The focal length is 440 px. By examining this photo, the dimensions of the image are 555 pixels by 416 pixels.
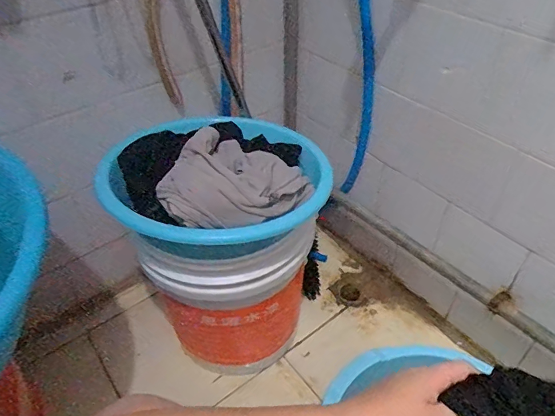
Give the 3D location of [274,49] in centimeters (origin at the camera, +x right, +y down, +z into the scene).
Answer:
(-0.7, -33.3, 92.1)

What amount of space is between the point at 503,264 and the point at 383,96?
0.362 m

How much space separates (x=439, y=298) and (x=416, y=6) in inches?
22.52

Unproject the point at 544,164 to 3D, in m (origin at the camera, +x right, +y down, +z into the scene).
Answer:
(0.375, -0.061, 0.616)

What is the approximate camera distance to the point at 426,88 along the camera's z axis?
2.469 ft

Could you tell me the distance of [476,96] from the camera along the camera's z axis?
0.695 meters

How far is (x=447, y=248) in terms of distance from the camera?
2.743ft

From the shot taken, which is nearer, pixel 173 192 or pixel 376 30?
pixel 173 192

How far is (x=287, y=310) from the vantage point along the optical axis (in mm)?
910

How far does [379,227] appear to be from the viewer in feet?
3.137

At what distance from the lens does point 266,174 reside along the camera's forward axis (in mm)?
593

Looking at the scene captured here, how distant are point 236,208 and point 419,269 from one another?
555 mm

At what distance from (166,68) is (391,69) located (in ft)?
1.299

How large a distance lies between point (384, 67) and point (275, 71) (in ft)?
0.898

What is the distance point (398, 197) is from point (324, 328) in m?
0.318

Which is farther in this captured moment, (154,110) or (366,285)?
(366,285)

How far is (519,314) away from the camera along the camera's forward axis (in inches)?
28.27

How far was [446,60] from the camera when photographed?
27.45 inches

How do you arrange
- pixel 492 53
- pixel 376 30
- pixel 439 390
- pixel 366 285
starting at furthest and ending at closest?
pixel 366 285 → pixel 376 30 → pixel 492 53 → pixel 439 390

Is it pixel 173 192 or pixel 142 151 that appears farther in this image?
pixel 142 151

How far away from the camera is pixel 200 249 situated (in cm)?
55.8

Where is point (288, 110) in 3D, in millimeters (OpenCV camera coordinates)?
(25, -216, 966)

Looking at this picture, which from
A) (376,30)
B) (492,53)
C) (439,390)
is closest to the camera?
(439,390)
